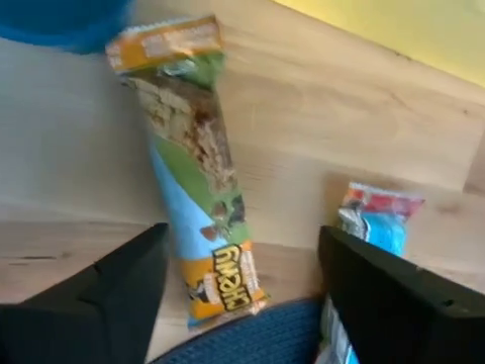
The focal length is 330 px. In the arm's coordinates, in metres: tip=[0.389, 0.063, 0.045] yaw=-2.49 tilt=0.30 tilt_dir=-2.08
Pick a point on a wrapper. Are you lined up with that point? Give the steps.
Wrapper: pixel (165, 55)
Going straight down, the gripper lands at: (229, 218)
Offset right in the image ≈ -0.022 m
Offset up in the image ≈ 0.062 m
Image right, in the arm's axes = (cos(yaw), sin(yaw)) = (cos(-2.49), sin(-2.49)) = (-0.795, -0.606)
Image up, in the arm's axes = (-sin(yaw), cos(yaw)) = (0.606, -0.795)
Move = offset right × image right + offset up × image up = -0.022 × (-0.795, -0.606) + 0.062 × (0.606, -0.795) = (0.055, -0.036) m
Target = tip + move = (0.389, 0.063) + (0.055, -0.036) = (0.444, 0.027) m
Length of the move = √(0.055² + (-0.036)²) = 0.066 m
Lined up (within 0.02 m)? 0.066 ≥ 0.02, so no
